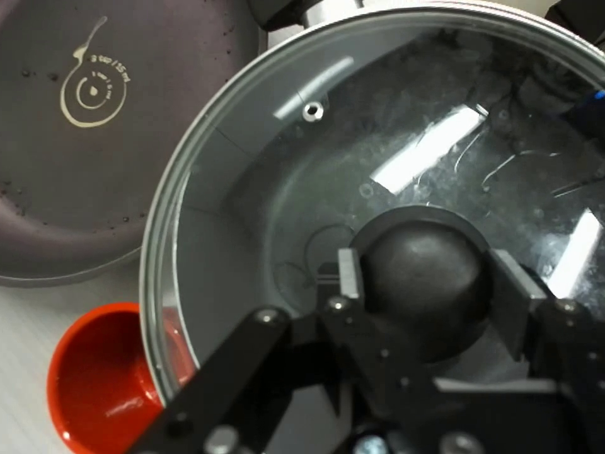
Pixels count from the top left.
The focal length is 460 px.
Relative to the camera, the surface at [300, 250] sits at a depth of 21.4 centimeters.
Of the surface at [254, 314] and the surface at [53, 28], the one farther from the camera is the surface at [53, 28].
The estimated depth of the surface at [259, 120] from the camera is 21.1 centimeters.
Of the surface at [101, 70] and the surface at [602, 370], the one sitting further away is the surface at [101, 70].
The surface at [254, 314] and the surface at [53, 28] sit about 38.6 centimeters from each other.
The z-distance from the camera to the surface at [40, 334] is 36.8 centimeters.
